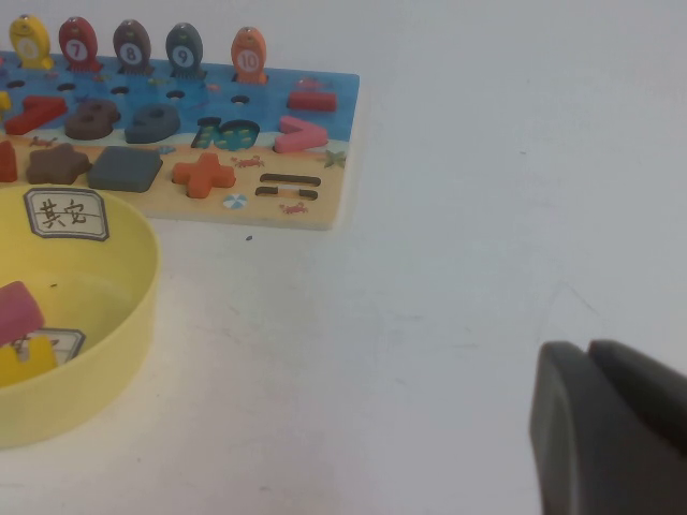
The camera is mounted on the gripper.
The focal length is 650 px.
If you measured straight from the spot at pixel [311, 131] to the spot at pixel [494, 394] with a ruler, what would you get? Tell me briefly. Somewhere around 8.3 in.
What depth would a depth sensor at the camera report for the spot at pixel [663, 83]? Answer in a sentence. The camera is 18.8 in from the spot at pixel [663, 83].
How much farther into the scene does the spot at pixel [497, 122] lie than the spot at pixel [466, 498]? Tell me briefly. Looks like 7.9 in.
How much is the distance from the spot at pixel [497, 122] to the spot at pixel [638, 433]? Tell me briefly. Roughly 14.9 in.
